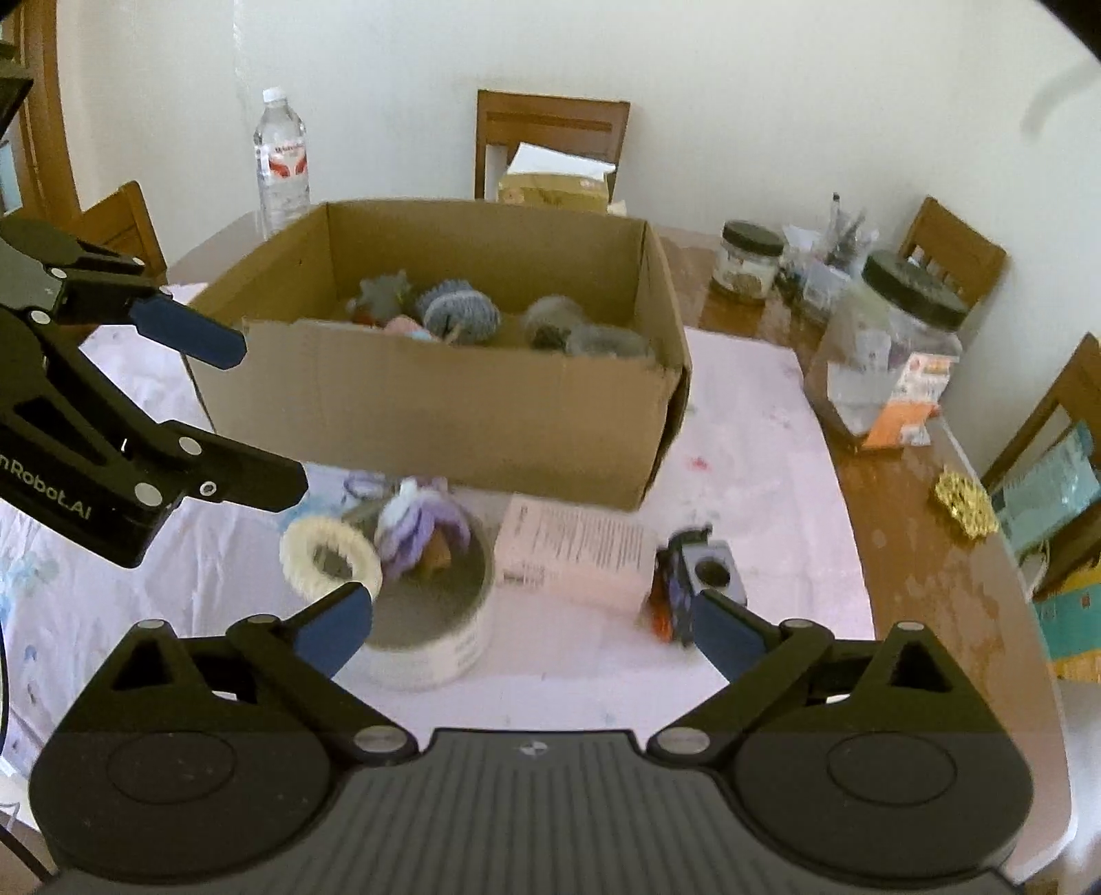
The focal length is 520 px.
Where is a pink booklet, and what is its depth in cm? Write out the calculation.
Location: (575, 551)
Opposite edges: (565, 598), (585, 508)
Apparent span = √((585 - 565)² + (598 - 508)²) = 92 px
Actual span ≈ 4.6 cm
Distance from the camera = focal length · actual span / apparent span = 520 · 4.6 / 92 = 26.0 cm
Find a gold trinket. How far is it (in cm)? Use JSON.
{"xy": [964, 507], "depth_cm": 30.8}
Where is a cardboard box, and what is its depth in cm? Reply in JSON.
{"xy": [441, 414], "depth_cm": 25.8}
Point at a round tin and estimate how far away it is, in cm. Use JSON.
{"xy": [441, 648], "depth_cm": 19.6}
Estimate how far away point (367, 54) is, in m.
0.951
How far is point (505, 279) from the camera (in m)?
0.423
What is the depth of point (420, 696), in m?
0.216
